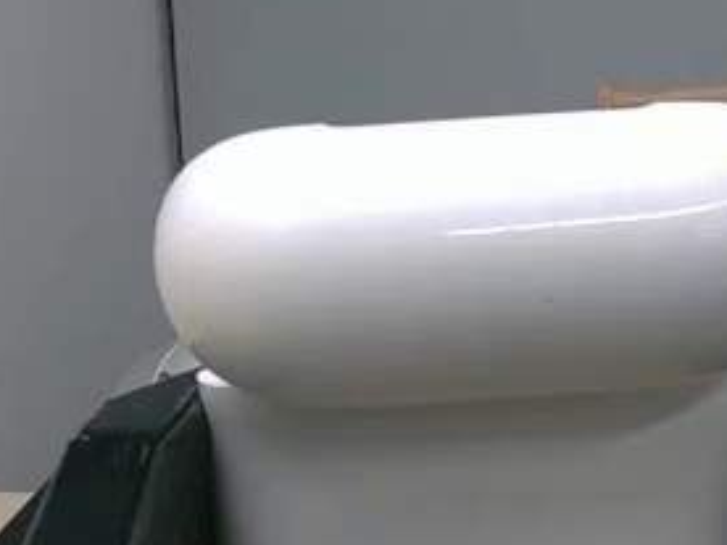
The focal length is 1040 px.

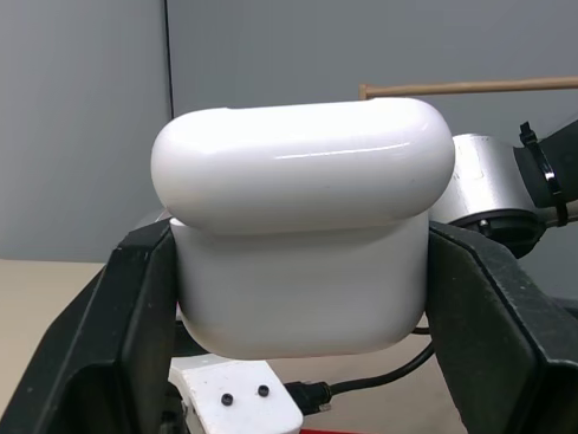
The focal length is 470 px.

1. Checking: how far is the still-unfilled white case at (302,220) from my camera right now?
About 3.1in from the camera.
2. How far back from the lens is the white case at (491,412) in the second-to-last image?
I'd say 3.3in.
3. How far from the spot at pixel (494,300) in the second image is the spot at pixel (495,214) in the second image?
About 8.1in.
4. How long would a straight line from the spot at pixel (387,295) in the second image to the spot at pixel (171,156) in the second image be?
It's about 1.9in.
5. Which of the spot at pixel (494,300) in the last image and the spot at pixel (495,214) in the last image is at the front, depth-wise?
the spot at pixel (494,300) in the last image
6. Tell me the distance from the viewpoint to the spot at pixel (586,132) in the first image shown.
I'd estimate 3.1in.
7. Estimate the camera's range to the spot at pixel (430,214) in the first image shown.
Somewhere near 3.0in.
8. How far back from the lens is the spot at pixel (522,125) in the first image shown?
Close to 3.2in.
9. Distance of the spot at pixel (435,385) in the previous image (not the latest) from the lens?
I'd say 3.1in.
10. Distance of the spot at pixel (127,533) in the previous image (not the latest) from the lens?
It's 2.7in away.
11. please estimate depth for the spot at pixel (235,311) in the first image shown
I'd estimate 3.0in.
